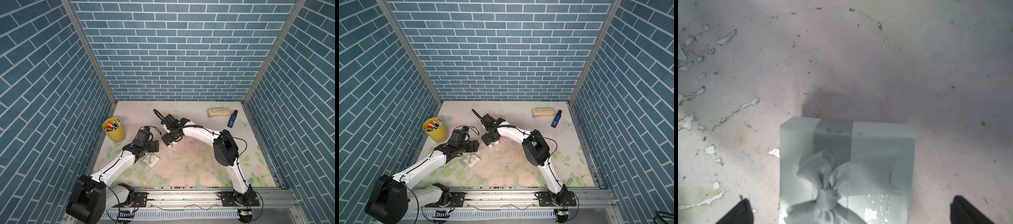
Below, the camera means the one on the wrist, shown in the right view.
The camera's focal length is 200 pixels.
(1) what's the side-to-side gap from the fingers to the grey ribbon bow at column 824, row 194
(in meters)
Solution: left 0.012
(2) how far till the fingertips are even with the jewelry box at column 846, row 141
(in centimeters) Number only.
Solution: 2.2
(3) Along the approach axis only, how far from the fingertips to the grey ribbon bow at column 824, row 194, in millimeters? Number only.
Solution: 6
